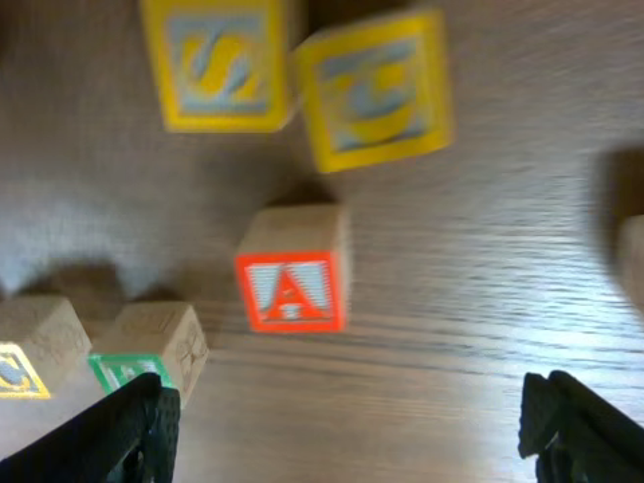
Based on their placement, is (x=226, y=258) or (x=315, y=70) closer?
(x=315, y=70)

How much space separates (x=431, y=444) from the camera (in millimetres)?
210

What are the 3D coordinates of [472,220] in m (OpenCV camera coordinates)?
(0.051, -0.007, 0.146)

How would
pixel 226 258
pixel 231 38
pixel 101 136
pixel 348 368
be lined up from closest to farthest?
pixel 231 38 → pixel 101 136 → pixel 226 258 → pixel 348 368

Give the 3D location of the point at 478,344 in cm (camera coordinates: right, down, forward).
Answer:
(6.3, 4.1, 17.4)

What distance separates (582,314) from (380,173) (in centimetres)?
9.4

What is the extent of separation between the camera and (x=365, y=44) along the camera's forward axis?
3.75 inches

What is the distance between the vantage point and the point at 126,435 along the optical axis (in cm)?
7.5

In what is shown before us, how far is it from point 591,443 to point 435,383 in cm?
12.4

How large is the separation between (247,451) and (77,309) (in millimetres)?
114

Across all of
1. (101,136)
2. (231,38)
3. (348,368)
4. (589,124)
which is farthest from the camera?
(348,368)

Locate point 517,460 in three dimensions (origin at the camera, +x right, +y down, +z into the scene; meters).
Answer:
(0.095, 0.107, 0.209)

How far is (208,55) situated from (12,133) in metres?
0.10

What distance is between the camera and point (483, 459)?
21.2 centimetres

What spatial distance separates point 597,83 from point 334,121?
7.8 cm

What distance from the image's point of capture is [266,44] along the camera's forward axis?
0.10m

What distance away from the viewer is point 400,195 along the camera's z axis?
0.475 ft

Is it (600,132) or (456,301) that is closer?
(600,132)

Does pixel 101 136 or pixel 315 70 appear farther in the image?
pixel 101 136

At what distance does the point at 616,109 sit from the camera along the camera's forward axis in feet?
0.40

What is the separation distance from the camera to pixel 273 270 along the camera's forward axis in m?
0.13

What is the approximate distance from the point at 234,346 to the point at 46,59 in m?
0.13

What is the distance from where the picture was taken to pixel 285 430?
0.22m
